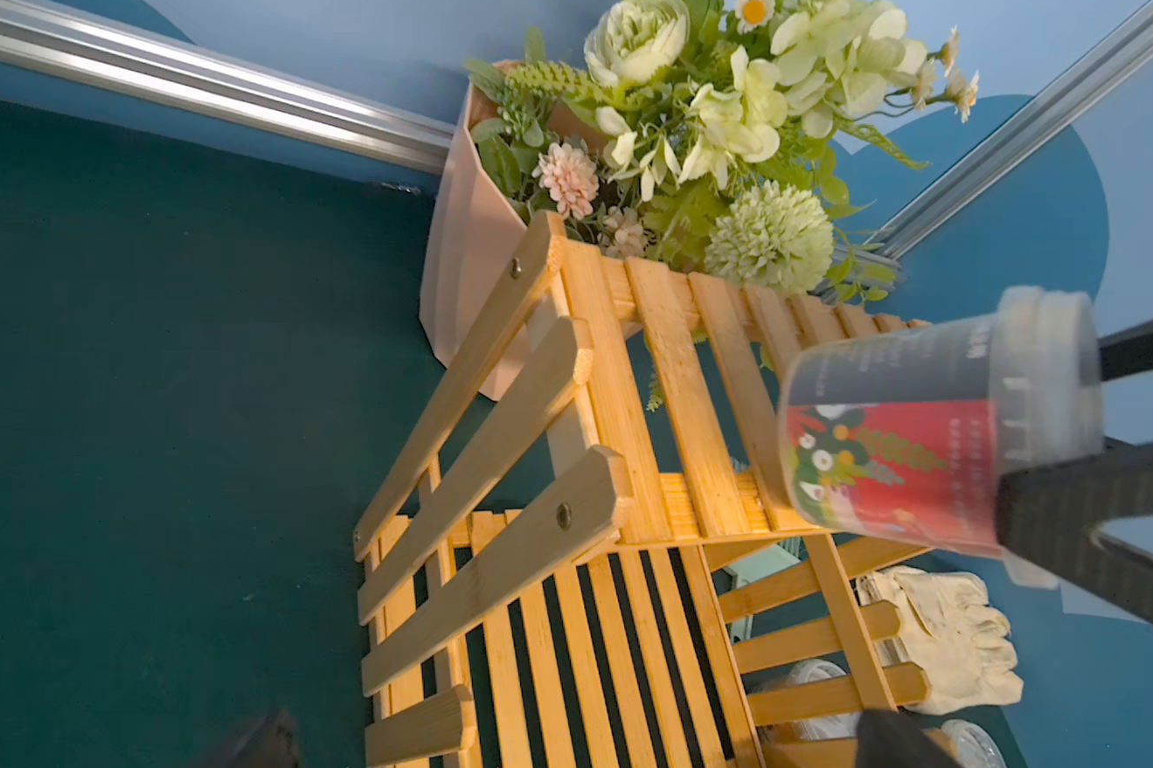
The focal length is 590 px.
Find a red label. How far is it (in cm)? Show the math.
Position in the image: (896, 473)
Opposite edges: (889, 403), (892, 539)
Span in the image = √((892 − 889)² + (539 − 403)²) = 136 px
True span ≈ 3.7 cm
Depth = focal length × true span / span in the image = 590 × 3.7 / 136 = 16.1 cm
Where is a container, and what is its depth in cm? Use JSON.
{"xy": [920, 412], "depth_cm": 15.1}
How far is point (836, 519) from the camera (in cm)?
17.6
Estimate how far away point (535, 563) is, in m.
0.172
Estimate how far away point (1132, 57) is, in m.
0.581
